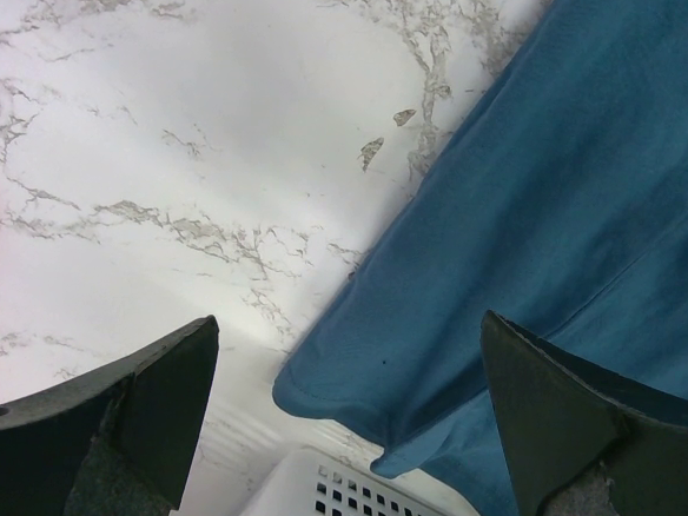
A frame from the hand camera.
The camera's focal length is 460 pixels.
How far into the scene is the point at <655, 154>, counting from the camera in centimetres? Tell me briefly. 17.6 centimetres.
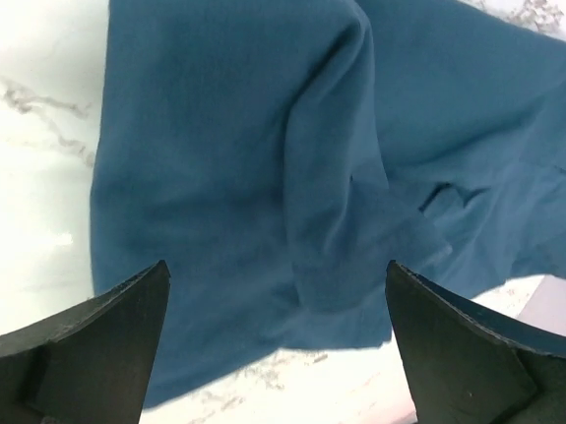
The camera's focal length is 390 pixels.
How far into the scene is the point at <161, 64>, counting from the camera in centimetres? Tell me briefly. 12.9 centimetres.
